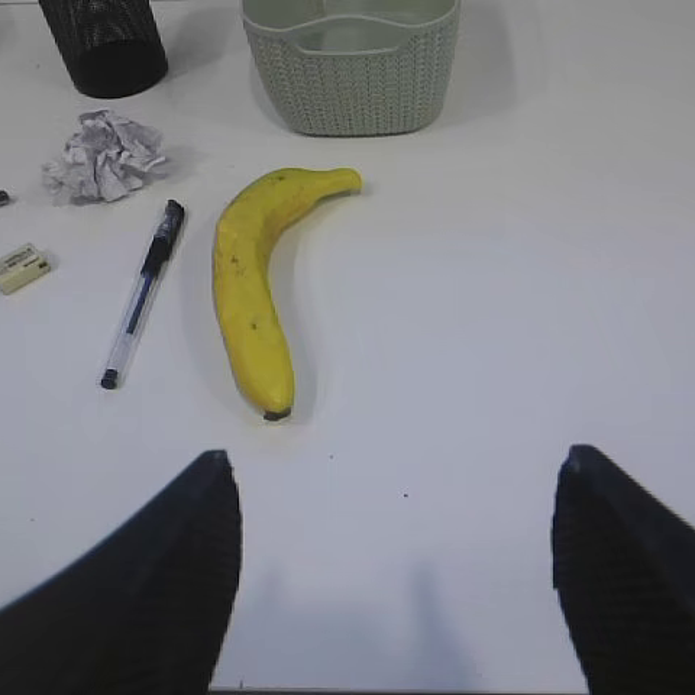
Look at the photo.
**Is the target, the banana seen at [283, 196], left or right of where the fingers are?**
Left, as far as I can tell.

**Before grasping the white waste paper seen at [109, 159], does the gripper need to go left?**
yes

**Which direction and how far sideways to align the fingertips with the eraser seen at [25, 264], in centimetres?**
23 centimetres left, approximately.

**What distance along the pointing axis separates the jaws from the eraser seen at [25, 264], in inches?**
Around 13 inches forward.

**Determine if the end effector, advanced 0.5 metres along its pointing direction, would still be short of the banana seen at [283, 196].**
no

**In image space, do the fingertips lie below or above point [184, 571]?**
The fingertips appear above point [184, 571] in the photo.

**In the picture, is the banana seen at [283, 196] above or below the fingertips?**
The banana seen at [283, 196] appears above the fingertips in the picture.

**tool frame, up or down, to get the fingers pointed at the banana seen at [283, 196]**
Move the gripper down.

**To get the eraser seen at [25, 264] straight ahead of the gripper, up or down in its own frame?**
Move down.

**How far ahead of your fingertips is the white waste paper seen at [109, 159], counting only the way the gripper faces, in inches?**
16 inches more.

